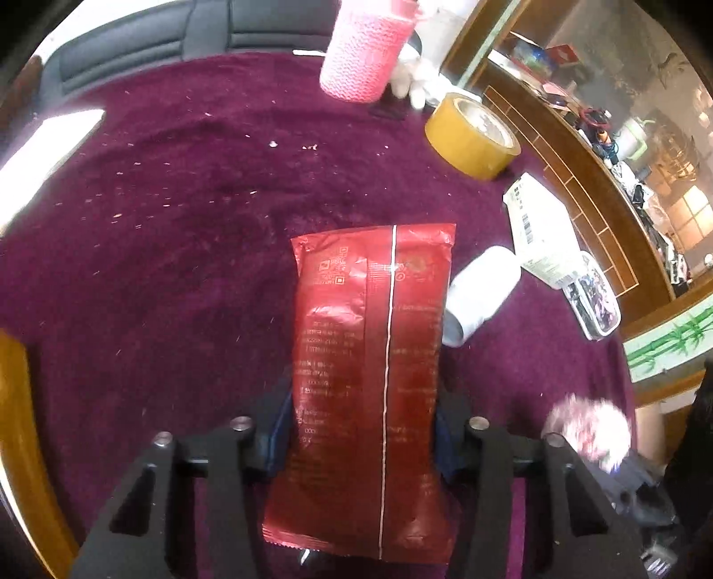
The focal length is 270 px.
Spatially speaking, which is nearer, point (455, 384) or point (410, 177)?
point (455, 384)

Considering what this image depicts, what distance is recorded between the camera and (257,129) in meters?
0.183

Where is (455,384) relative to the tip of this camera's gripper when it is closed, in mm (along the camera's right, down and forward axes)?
(57, 14, 18)

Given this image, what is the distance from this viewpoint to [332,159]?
0.630 feet

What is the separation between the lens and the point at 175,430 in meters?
0.094

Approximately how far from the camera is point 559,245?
0.184 m

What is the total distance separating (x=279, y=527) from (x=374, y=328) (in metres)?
0.094

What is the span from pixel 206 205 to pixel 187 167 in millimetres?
46

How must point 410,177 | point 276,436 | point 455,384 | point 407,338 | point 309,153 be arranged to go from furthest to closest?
point 410,177 > point 309,153 > point 455,384 > point 407,338 > point 276,436

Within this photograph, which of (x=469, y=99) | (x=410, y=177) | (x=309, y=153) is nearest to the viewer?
(x=309, y=153)

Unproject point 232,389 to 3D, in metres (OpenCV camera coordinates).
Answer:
(-0.058, 0.041, 0.112)

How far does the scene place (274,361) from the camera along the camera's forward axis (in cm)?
12.4

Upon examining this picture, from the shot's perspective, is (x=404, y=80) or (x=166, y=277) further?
(x=404, y=80)

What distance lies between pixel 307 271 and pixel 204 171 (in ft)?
0.394

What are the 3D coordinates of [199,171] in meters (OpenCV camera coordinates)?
(-0.111, -0.091, 0.152)

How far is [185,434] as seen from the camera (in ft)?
0.313

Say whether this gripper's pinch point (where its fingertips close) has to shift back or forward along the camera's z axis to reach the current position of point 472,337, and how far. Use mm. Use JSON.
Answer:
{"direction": "forward", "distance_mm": 35}

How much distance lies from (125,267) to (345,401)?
0.140 m

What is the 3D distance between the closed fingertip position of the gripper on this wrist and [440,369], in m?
0.051

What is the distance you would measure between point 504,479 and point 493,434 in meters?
0.019

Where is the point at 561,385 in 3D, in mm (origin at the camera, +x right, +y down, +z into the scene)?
(172, 71, 178)

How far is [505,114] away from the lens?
0.757 metres

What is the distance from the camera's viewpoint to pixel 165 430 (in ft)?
0.304

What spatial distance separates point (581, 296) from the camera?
207 millimetres

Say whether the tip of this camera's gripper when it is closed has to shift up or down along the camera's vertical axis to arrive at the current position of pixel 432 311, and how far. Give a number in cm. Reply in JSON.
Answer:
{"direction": "up", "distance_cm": 3.1}

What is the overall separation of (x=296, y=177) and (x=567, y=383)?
276 mm
